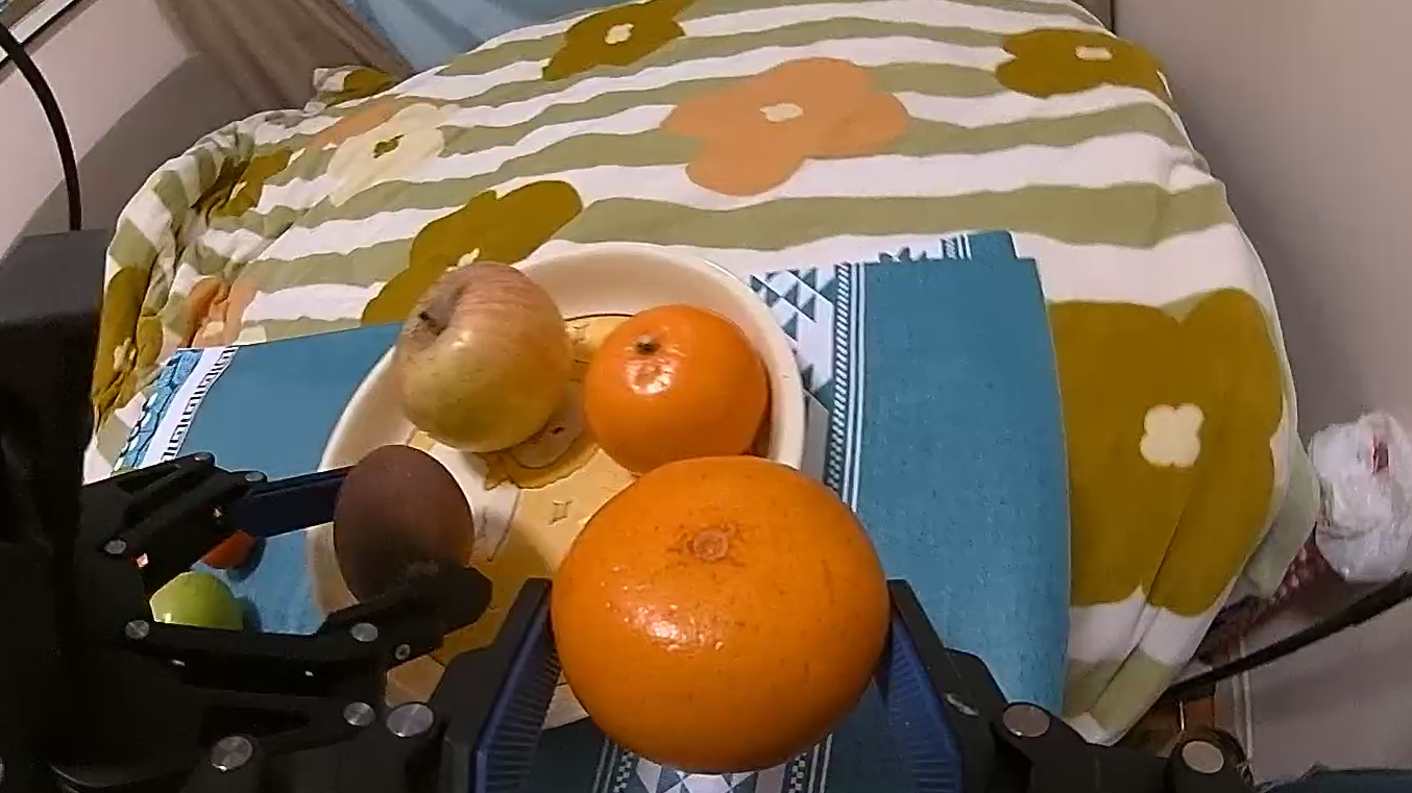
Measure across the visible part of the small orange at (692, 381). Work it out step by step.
True size ≈ 5.8 cm
Edge pixels: (584, 401), (764, 368)
Apparent size = √((764 − 584)² + (401 − 368)²) = 183 px
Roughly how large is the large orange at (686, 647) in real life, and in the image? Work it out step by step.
True size ≈ 5.3 cm
Edge pixels: (604, 730), (837, 497)
Apparent size = √((837 − 604)² + (730 − 497)²) = 330 px
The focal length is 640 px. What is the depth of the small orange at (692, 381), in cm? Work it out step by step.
Distance = focal length × true size / apparent size = 640 × 5.8 / 183 = 20.3 cm
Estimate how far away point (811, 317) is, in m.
0.25
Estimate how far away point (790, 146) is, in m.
0.64
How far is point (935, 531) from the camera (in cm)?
18.9
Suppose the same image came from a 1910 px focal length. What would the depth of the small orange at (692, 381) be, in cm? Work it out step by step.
Distance = focal length × true size / apparent size = 1910 × 5.8 / 183 = 60.5 cm
